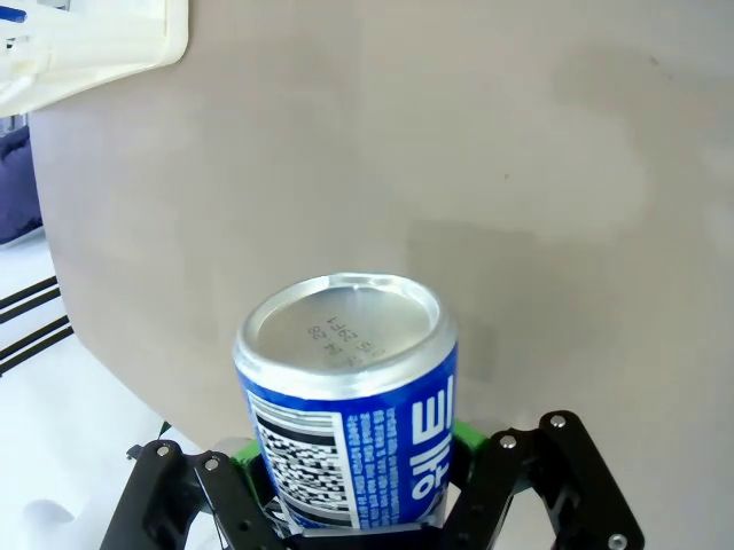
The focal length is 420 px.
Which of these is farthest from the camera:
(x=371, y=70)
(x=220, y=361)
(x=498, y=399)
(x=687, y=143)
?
(x=220, y=361)

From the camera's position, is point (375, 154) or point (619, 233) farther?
point (375, 154)

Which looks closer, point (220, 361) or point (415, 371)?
point (415, 371)

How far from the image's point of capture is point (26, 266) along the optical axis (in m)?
0.926

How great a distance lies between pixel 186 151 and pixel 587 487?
0.859ft

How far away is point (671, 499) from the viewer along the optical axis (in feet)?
0.461

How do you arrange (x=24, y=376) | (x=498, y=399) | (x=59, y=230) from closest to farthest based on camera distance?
(x=498, y=399) → (x=59, y=230) → (x=24, y=376)

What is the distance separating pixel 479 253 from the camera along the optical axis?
0.160 m

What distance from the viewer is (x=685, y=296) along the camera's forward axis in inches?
4.70

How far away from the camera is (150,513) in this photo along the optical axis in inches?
3.00

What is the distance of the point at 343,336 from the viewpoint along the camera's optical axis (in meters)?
0.096

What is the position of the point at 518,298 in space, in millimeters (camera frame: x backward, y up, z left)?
(-157, -7, -61)

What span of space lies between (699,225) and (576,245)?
4.9 cm

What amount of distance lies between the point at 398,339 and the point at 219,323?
212mm

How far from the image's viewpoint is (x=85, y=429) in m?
0.683

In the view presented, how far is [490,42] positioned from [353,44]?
0.059 meters

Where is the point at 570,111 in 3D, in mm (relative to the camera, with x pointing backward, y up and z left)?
(-122, 59, -71)

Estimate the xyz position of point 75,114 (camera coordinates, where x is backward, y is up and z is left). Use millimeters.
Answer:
(-314, 170, 294)

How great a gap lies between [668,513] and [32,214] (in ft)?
5.554

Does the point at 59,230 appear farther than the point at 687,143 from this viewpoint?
Yes

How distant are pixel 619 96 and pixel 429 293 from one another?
0.097 metres

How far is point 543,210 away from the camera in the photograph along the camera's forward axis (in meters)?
0.140

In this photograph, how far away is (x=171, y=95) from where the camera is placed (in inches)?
8.87
